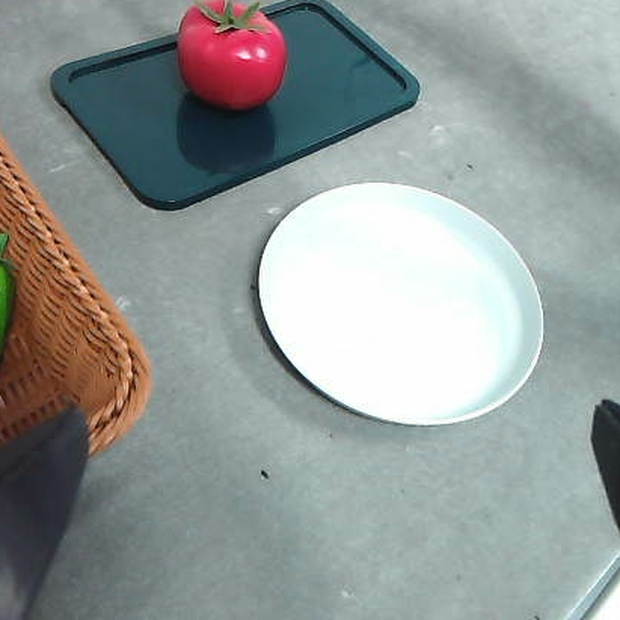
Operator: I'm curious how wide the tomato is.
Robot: 8.0 centimeters
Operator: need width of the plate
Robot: 18.8 centimeters
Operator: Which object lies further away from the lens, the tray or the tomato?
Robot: the tray
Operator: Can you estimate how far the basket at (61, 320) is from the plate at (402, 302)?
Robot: 20.9 centimeters
